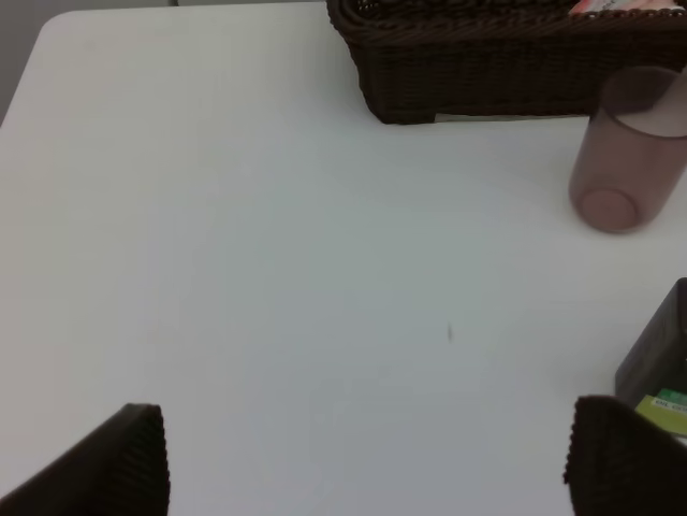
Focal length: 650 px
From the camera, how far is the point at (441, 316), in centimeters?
45.4 cm
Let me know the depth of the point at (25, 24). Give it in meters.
0.775 m
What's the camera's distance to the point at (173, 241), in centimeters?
50.2 cm
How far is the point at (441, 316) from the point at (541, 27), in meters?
0.213 m
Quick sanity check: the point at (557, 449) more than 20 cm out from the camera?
Yes
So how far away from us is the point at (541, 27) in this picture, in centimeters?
45.9 cm
